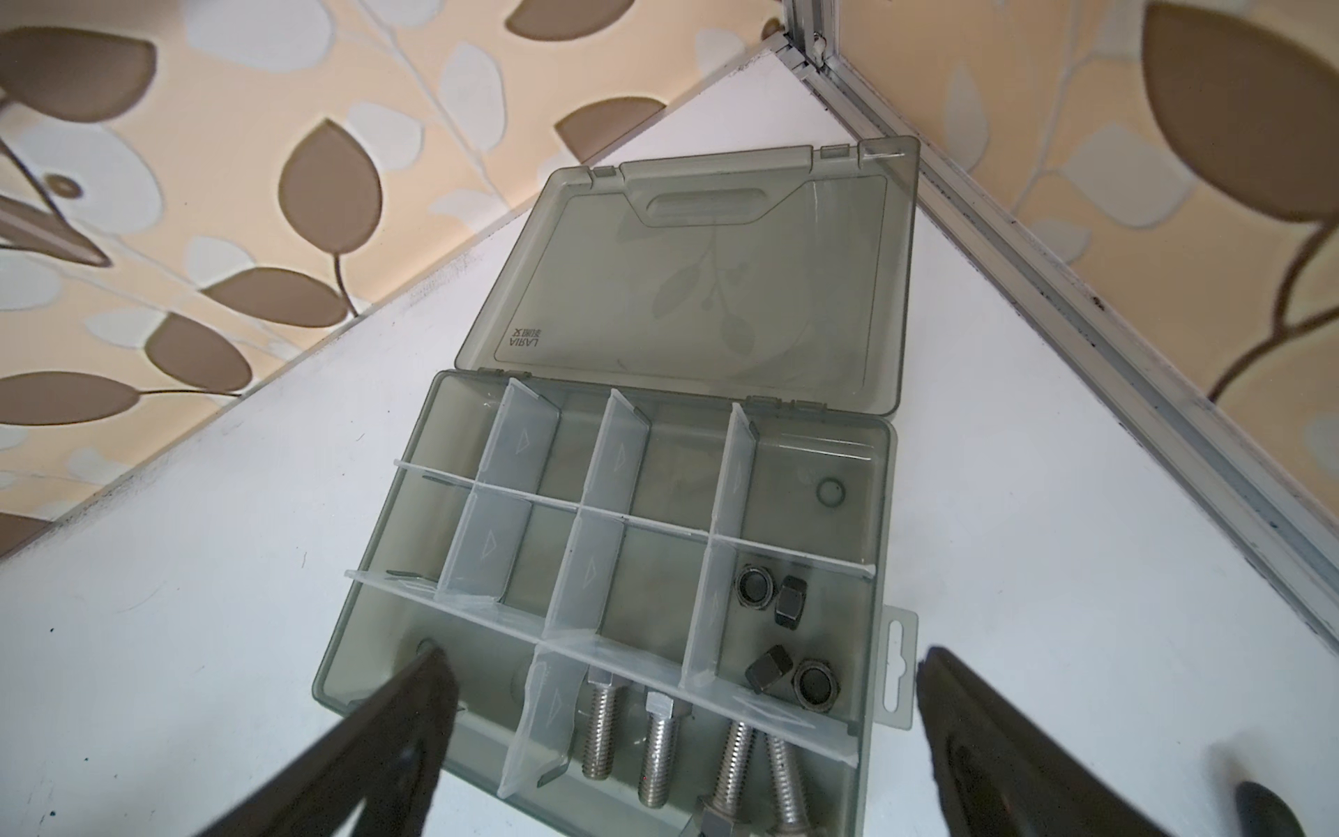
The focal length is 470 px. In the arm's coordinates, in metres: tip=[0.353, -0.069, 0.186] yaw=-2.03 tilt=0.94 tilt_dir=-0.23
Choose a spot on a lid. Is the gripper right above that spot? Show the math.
Lid: pixel (694, 290)
Where the gripper would land: (774, 654)
Gap right in the picture ~ -0.038 m
Gap up in the picture ~ 0.217 m
Picture right, in the arm's axes = (cos(yaw), sin(yaw)) = (cos(-2.03), sin(-2.03)) = (-0.443, -0.896)
Picture up, in the arm's axes = (-sin(yaw), cos(yaw)) = (0.896, -0.443)
Move = gap right * picture right + gap up * picture up = -0.038 * (-0.443, -0.896) + 0.217 * (0.896, -0.443) = (0.211, -0.062) m
Goal = tip + move = (0.353, -0.069) + (0.211, -0.062) = (0.564, -0.131) m
Length of the move = sqrt(0.211**2 + (-0.062)**2) = 0.220 m
Lined up (within 0.02 m)? 0.220 >= 0.02, so no
